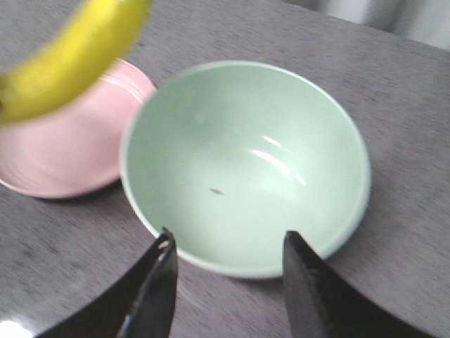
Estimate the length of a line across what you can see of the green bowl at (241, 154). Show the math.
Real span ≈ 20.1 cm
Edge pixels: (154, 95), (341, 244)
Span in pixels = sqrt((341 - 154)^2 + (244 - 95)^2) = 239 px
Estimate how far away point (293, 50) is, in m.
0.494
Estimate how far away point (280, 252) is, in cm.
30.3
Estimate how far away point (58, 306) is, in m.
0.302
